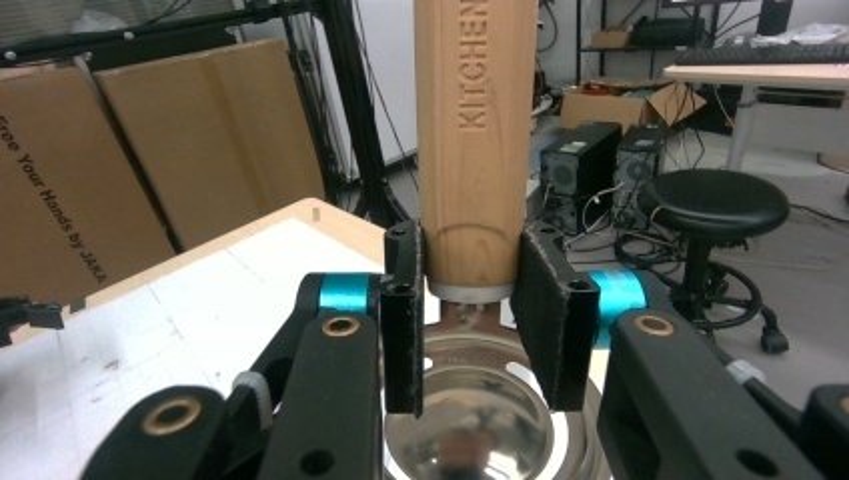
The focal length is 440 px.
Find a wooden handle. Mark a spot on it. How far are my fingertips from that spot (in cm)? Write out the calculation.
Where the fingertips would meet: pixel (458, 273), depth ≈ 11.2 cm
Wooden handle: pixel (475, 35), depth ≈ 8.7 cm
Ahead = object depth - fingertip depth = 8.7 - 11.2 = -2.5 cm
Right of the fingertips ≈ 0.1 cm
Down from the fingertips ≈ -5.0 cm
Distance = √(ahead² + right² + down²) = √((-2.5)² + 0.1² + (-5.0)²) = 5.6 cm
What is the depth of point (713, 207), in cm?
98.9
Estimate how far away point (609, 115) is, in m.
2.533
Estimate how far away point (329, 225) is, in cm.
82.0
